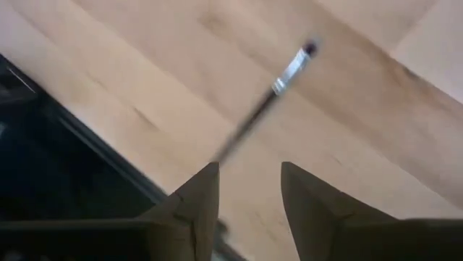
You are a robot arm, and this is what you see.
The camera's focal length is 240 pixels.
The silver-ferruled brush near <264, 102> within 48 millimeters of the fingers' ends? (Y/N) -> N
